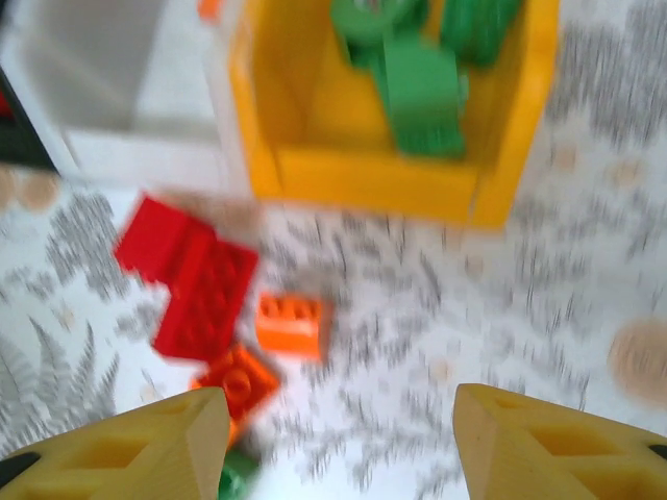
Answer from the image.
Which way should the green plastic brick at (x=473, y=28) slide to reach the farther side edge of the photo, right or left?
left
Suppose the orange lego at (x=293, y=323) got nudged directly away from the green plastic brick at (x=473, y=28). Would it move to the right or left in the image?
left
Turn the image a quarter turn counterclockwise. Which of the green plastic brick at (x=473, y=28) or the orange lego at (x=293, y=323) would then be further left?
the green plastic brick
